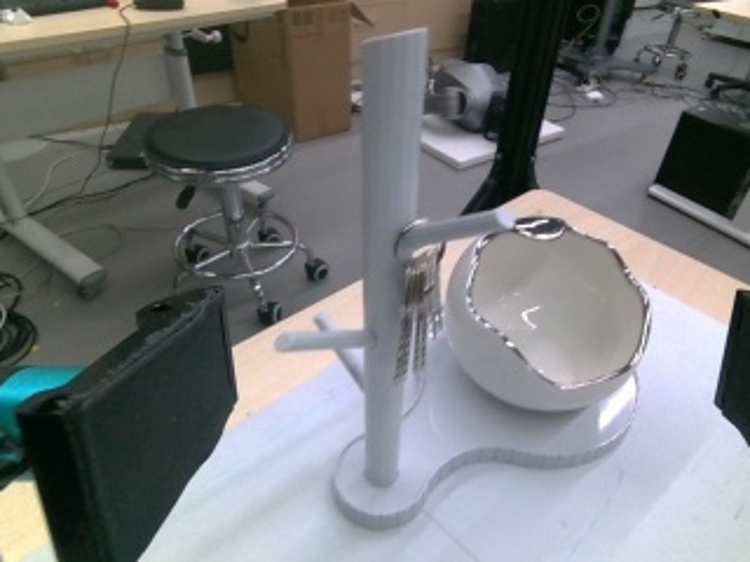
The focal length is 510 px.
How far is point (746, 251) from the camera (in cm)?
180.3
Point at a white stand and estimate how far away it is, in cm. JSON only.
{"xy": [392, 235], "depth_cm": 18.7}
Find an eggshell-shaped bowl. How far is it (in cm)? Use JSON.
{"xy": [549, 310], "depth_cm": 38.7}
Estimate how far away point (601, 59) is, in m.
3.298
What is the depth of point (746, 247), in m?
1.826
